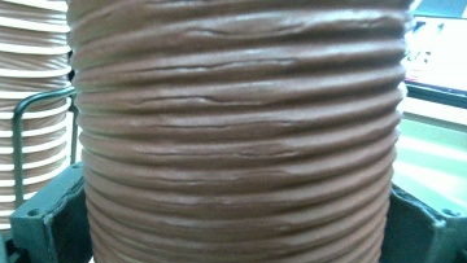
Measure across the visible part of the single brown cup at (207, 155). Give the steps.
Physical span ≈ 6.7 cm
Opposite edges: (83, 155), (395, 155)
Span in pixels = 395 - 83 = 312 px
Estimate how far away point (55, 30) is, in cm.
19.6
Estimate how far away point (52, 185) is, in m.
0.077
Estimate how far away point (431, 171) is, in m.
1.392
